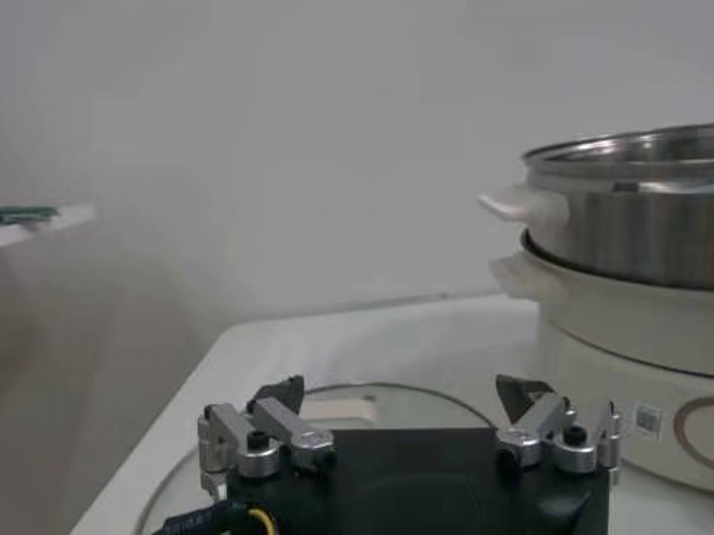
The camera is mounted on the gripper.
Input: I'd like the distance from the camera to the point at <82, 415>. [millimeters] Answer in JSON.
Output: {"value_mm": 806}
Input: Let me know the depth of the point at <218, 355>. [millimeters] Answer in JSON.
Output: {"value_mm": 620}
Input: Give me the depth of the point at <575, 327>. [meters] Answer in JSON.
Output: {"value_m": 0.332}
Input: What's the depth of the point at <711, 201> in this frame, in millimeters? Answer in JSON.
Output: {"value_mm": 239}
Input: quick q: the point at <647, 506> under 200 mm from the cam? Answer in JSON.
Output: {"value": false}
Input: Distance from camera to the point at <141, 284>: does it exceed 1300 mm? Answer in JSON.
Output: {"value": false}
